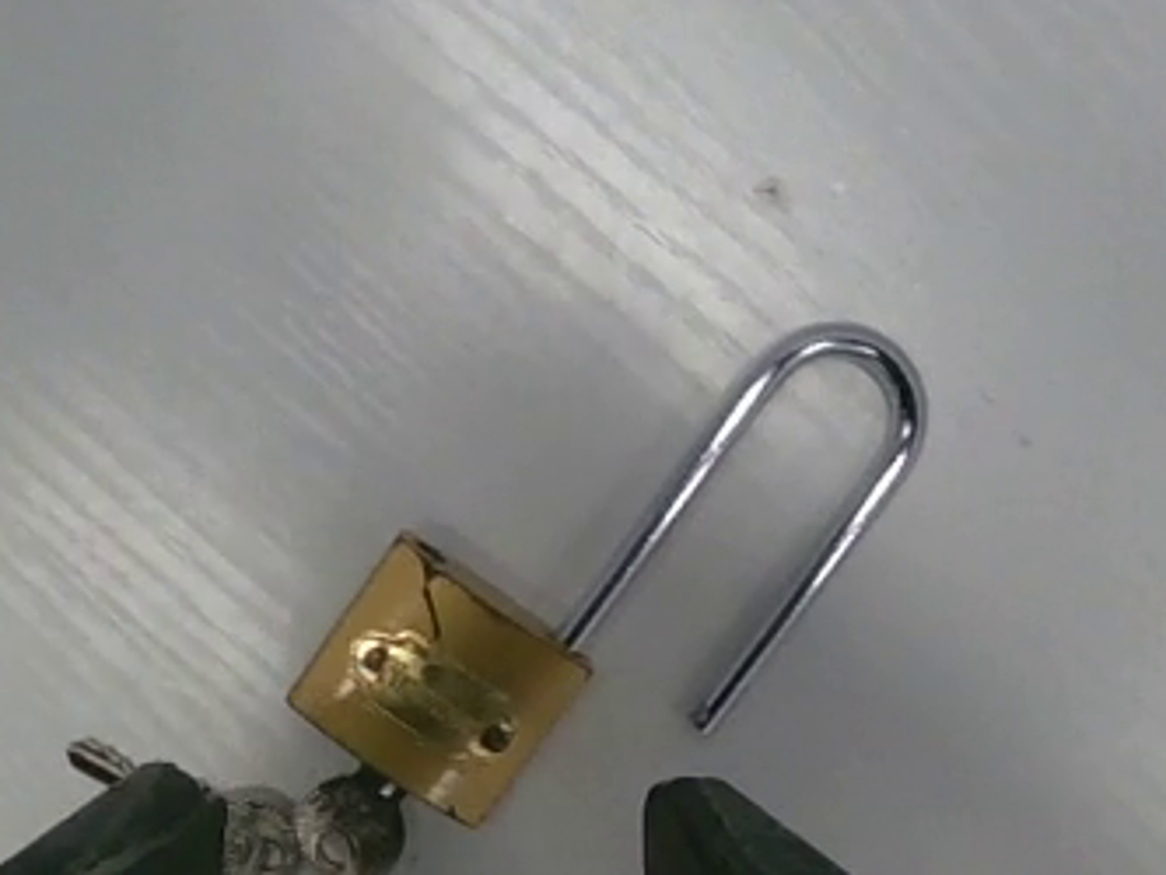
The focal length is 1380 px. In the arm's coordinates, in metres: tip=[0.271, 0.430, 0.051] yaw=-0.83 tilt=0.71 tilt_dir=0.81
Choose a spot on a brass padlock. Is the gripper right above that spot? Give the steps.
Brass padlock: pixel (453, 680)
Where the gripper would land: (442, 741)
Offset right in the image: about 0.001 m
Offset up in the image: about 0.007 m
Image right, in the arm's axes = (cos(yaw), sin(yaw)) = (cos(-0.83), sin(-0.83)) = (0.675, -0.738)
Image up, in the arm's axes = (-sin(yaw), cos(yaw)) = (0.738, 0.675)
Move = offset right * image right + offset up * image up = 0.001 * (0.675, -0.738) + 0.007 * (0.738, 0.675) = (0.006, 0.004) m
Target = tip + move = (0.271, 0.430) + (0.006, 0.004) = (0.277, 0.434) m
Length of the move = sqrt(0.006^2 + 0.004^2) = 0.007 m
Lined up (within 0.02 m)? 0.007 < 0.02, so yes
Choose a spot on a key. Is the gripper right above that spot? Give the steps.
Key: pixel (313, 834)
Where the gripper would land: (442, 741)
Offset right in the image: about -0.018 m
Offset up in the image: about -0.016 m
Image right, in the arm's axes = (cos(yaw), sin(yaw)) = (cos(-0.83), sin(-0.83)) = (0.675, -0.738)
Image up, in the arm's axes = (-sin(yaw), cos(yaw)) = (0.738, 0.675)
Move = offset right * image right + offset up * image up = -0.018 * (0.675, -0.738) + (-0.016) * (0.738, 0.675) = (-0.024, 0.002) m
Target = tip + move = (0.271, 0.430) + (-0.024, 0.002) = (0.247, 0.432) m
Length of the move = sqrt((-0.024)^2 + 0.002^2) = 0.024 m
Lined up (within 0.02 m)? 0.024 >= 0.02, so no
